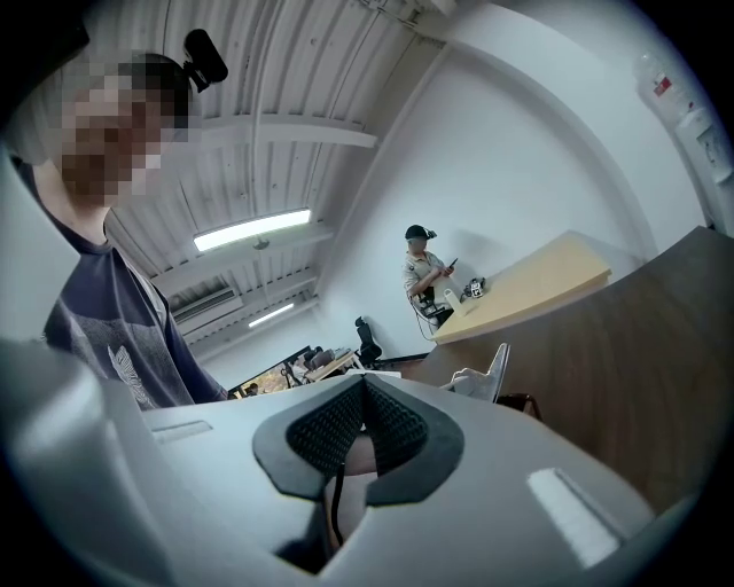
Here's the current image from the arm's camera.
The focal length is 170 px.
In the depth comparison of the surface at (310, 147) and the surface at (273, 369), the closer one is the surface at (310, 147).
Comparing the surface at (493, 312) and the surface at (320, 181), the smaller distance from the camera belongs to the surface at (493, 312).
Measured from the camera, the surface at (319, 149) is 5.3 feet away.
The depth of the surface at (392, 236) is 7.0 feet.
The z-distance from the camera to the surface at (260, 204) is 5.9 feet.
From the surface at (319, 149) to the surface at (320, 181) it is 1.6 feet.
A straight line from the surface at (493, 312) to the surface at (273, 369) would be 16.1 feet long.
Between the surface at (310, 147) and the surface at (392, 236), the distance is 4.7 feet.
